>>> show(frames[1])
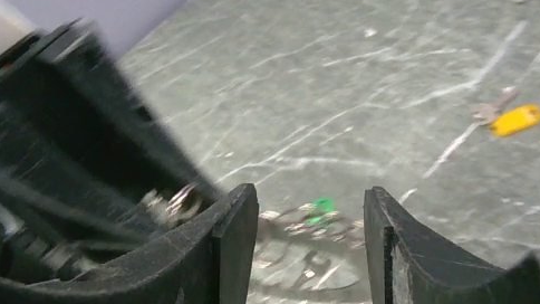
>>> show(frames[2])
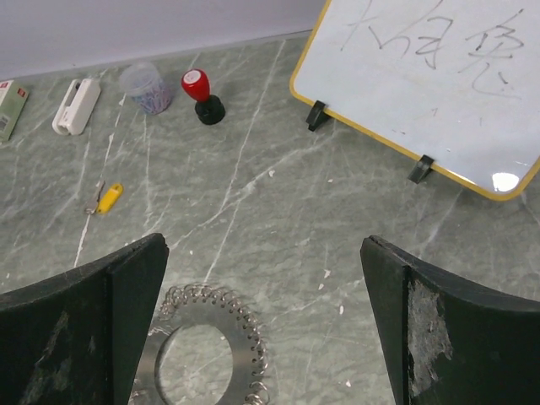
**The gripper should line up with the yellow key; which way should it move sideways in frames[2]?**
left

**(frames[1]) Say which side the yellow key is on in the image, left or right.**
right

